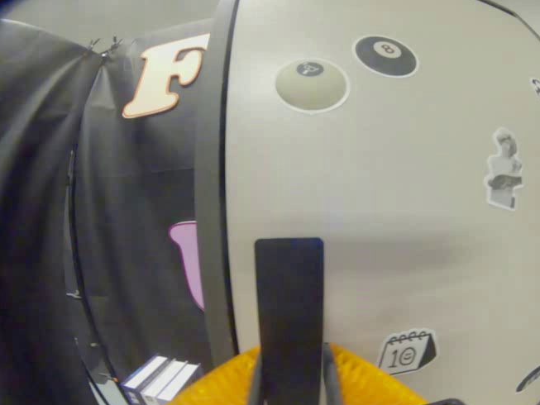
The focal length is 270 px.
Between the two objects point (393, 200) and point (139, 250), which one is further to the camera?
point (139, 250)

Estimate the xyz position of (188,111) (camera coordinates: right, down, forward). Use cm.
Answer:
(-22.1, -28.6, 67.1)

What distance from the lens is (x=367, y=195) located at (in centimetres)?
14.1

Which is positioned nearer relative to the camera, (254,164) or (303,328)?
(303,328)

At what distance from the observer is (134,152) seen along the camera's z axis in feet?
2.205

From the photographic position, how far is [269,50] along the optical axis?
0.154 meters

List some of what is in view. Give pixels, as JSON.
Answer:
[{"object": "cabinet door", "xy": [422, 205]}]

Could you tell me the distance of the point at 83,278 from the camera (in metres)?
0.611

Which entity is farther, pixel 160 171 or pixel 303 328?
pixel 160 171

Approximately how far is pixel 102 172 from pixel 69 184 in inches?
4.70

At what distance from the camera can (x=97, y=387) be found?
50.9cm

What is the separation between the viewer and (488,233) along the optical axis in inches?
5.20

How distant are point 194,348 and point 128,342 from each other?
0.688 feet

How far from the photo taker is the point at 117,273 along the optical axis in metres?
0.624

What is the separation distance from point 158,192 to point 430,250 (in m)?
0.646

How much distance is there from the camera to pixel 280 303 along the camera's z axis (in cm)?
10.9

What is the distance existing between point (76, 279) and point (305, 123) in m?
0.786

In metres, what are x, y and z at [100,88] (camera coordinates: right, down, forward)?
(-0.577, -0.465, 0.709)
